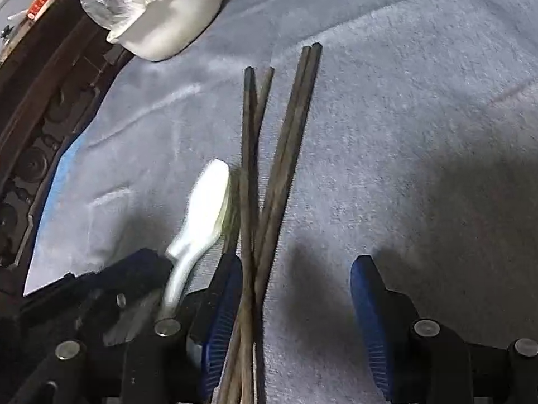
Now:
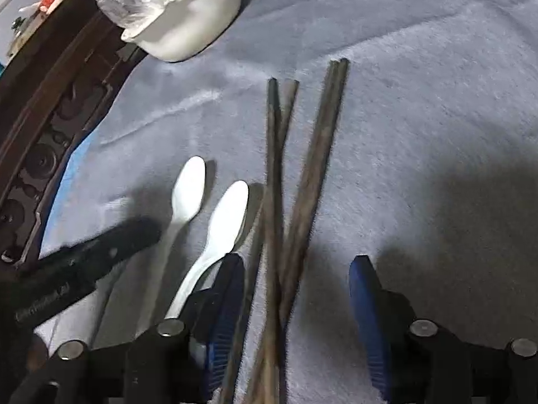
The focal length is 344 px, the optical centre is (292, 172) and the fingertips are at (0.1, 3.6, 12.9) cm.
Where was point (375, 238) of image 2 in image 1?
[347, 210]
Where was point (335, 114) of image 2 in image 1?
[308, 95]
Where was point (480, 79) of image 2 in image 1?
[449, 52]
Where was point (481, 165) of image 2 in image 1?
[451, 133]
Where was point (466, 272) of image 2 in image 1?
[446, 242]
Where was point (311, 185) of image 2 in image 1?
[284, 163]
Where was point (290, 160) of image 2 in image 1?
[265, 142]
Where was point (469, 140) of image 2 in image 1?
[438, 110]
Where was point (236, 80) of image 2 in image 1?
[217, 73]
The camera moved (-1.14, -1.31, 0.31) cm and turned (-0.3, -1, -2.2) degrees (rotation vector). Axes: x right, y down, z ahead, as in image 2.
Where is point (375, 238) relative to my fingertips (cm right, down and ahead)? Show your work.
In image 1: (347, 210)
Lens distortion: small
Corrected for the turn = (347, 210) rotated by (0.3, 1, 2.2) degrees = (352, 210)
Parallax in y = 210 - 238 = -28 px
Pixels from centre = 210 - 172 = 38 px
Depth = (focal length * move down - pixels from centre * move ahead) / parallax = (344 * (-1.31) - 38 * 0.31) / (-28) = (-450.64 - 11.78) / (-28) = -462.42 / (-28) = 16.5 cm
Right of the camera = (x - centre x) * depth / focal length = (375 - 292) * 16.5 / 344 = 4.0 cm
Down from the camera = (y - centre y) * depth / focal length = (238 - 172) * 16.5 / 344 = 3.2 cm
From the fingertips = (right, down, depth) - fingertips = (4.0, 3.2, 16.5) - (0.1, 3.6, 12.9) = (3.9, -0.4, 3.6) cm
If I closed now, would that point be between the fingertips? no
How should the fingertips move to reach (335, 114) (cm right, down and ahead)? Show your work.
In image 1: (308, 95)
Lens distortion: small
Corrected for the turn = (308, 95) rotated by (0.3, 1, 2.2) degrees = (317, 94)
Parallax in y = 94 - 114 = -20 px
Pixels from centre = 94 - 172 = -78 px
Depth = (focal length * move down - pixels from centre * move ahead) / parallax = (344 * (-1.31) - (-78) * 0.31) / (-20) = (-450.64 - (-24.18)) / (-20) = -426.46 / (-20) = 21.3 cm
Right of the camera = (x - centre x) * depth / focal length = (335 - 292) * 21.3 / 344 = 2.7 cm
Down from the camera = (y - centre y) * depth / focal length = (114 - 172) * 21.3 / 344 = -3.6 cm
From the fingertips = (right, down, depth) - fingertips = (2.7, -3.6, 21.3) - (0.1, 3.6, 12.9) = (2.6, -7.2, 8.4) cm
If I closed now, would that point be between the fingertips? no
